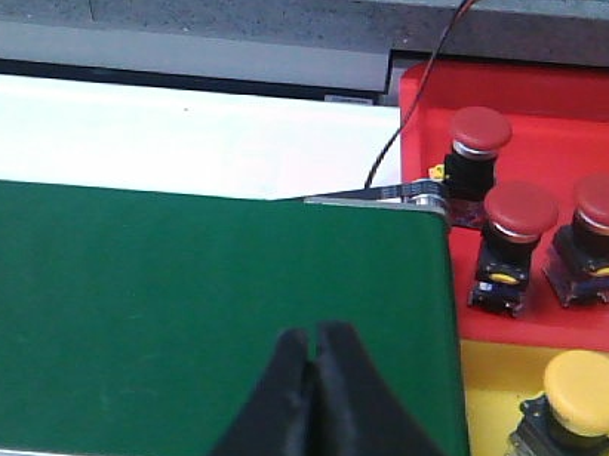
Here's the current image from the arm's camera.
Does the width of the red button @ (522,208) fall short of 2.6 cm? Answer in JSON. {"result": false}
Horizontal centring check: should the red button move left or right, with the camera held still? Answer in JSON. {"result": "left"}
